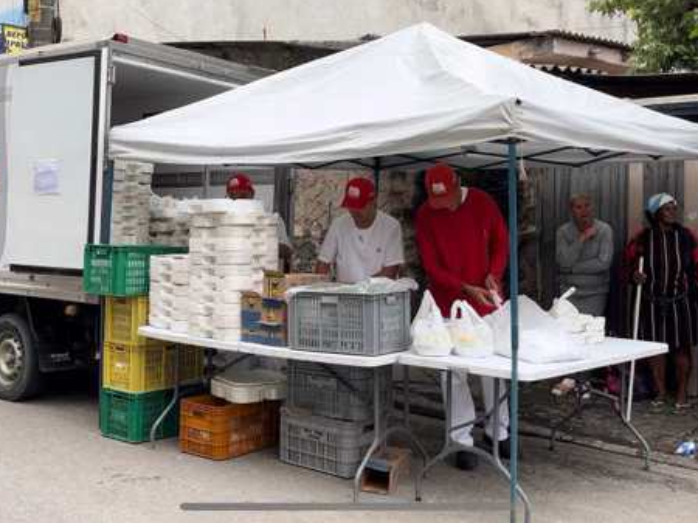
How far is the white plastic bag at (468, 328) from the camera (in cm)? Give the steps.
Edges: (465, 301), (465, 357)
Physical size ~ 31.8 cm
Size in pixels = 357 - 301 = 56 px
Focal length ~ 850 px
Depth = focal length * physical size / size in pixels = 850 * 31.8 / 56 = 482.7 cm
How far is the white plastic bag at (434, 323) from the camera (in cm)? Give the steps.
Edges: (428, 289), (428, 356)
Physical size ~ 37.8 cm
Size in pixels = 356 - 289 = 67 px
Depth = focal length * physical size / size in pixels = 850 * 37.8 / 67 = 479.6 cm
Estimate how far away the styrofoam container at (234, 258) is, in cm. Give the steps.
Edges: (214, 258), (253, 258)
Physical size ~ 25.9 cm
Size in pixels = 253 - 214 = 39 px
Depth = focal length * physical size / size in pixels = 850 * 25.9 / 39 = 564.5 cm
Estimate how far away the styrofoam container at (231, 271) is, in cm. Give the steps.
Edges: (214, 270), (253, 271)
Physical size ~ 26.0 cm
Size in pixels = sqrt((253 - 214)**2 + (271 - 270)**2) = 39 px
Depth = focal length * physical size / size in pixels = 850 * 26.0 / 39 = 566.7 cm
